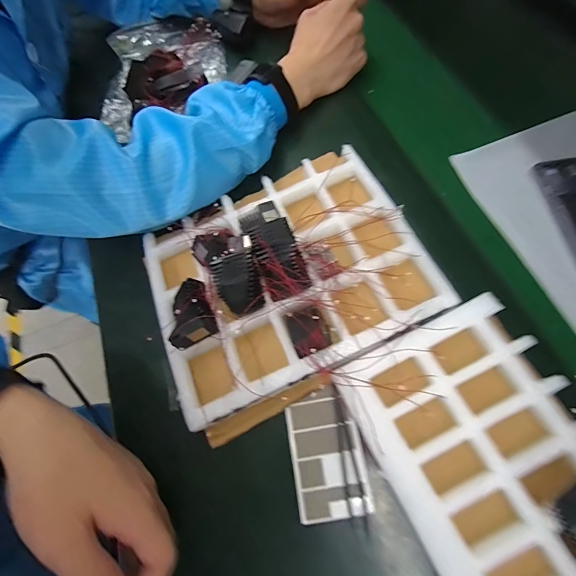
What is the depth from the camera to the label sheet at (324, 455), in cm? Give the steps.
Opposite edges: (316, 391), (338, 520)
Physical size parallel to the image plane ≈ 11.0 cm
Size in pixels = sqrt((338 - 316)^2 + (520 - 391)^2) = 131 px
Focal length ≈ 320 px
Depth = focal length * physical size / size in pixels = 320 * 11.0 / 131 = 26.9 cm
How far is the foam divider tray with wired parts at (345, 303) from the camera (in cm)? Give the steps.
Opposite edges: (177, 399), (432, 257)
Physical size parallel to the image plane ≈ 28.4 cm
Size in pixels = sqrt((432 - 177)^2 + (399 - 257)^2) = 292 px
Depth = focal length * physical size / size in pixels = 320 * 28.4 / 292 = 31.1 cm
